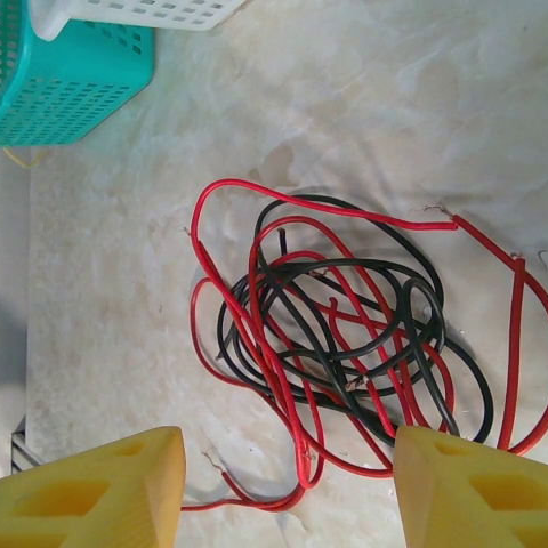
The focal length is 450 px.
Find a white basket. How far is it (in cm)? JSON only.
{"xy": [49, 23], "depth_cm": 23.8}
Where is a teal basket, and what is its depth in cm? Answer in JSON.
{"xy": [77, 73], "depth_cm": 32.2}
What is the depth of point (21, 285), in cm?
69.2
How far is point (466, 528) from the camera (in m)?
0.060
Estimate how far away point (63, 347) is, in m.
0.519
